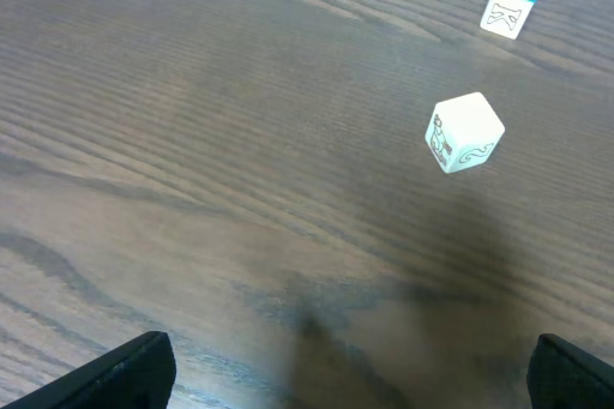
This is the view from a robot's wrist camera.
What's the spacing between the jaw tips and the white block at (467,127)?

0.154 m

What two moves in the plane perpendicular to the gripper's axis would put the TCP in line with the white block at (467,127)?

right 0.064 m, up 0.023 m

